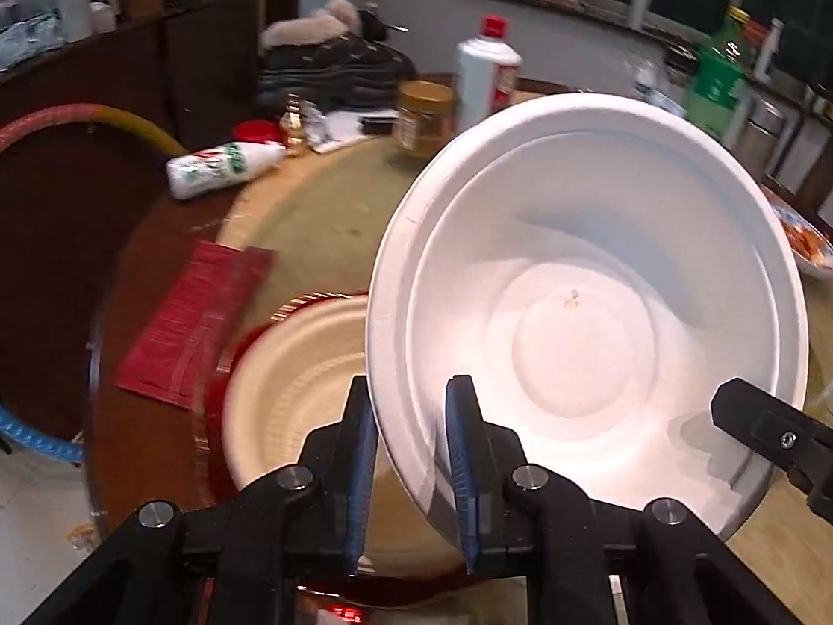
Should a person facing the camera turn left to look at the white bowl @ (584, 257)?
Yes
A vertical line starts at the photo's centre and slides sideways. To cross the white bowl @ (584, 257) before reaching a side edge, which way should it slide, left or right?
Right
